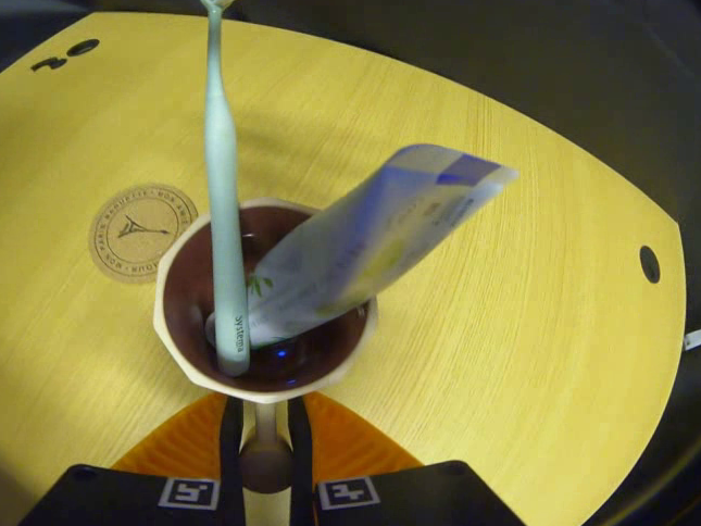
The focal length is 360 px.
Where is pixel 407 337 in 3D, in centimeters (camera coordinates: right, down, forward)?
(4.0, 5.7, 23.2)

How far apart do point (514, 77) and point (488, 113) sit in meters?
0.063

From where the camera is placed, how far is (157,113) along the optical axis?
0.270 m

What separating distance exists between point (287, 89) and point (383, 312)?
259 millimetres

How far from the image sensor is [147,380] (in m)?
0.184

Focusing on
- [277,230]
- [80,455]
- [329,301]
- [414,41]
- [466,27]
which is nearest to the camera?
[329,301]

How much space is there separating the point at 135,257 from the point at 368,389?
0.192 m

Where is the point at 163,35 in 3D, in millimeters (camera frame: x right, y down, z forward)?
(-233, -355, 328)

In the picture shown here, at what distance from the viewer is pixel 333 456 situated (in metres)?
0.090

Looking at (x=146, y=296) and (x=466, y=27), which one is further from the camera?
(x=466, y=27)

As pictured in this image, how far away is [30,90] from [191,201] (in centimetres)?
35.1

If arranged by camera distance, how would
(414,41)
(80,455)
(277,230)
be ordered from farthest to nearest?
(414,41)
(80,455)
(277,230)

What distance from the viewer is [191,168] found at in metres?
0.251

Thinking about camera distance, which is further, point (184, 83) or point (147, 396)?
point (184, 83)

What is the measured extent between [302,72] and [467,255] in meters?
0.271

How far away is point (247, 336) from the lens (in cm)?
10.5

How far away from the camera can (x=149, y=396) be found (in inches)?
7.10

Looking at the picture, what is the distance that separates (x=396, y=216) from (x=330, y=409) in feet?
0.300

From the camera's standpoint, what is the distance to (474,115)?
0.343 metres

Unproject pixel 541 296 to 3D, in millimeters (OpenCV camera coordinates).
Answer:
(167, 35, 268)

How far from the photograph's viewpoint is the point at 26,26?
0.929ft

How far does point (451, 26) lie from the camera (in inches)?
11.03

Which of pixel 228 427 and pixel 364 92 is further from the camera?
pixel 364 92
